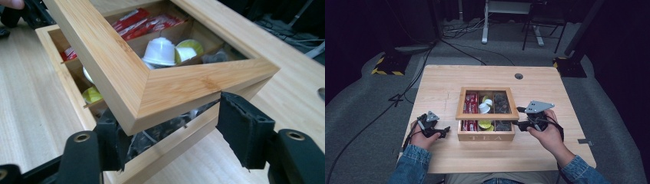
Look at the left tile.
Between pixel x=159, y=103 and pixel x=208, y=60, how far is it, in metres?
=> 0.166 m
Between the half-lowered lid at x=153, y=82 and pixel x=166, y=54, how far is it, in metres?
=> 0.154 m
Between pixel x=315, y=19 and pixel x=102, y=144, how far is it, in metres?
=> 2.256 m
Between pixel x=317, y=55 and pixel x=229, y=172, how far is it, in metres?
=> 1.923 m
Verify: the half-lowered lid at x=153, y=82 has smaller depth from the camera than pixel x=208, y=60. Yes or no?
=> Yes
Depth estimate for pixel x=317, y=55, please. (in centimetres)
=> 152.0 cm
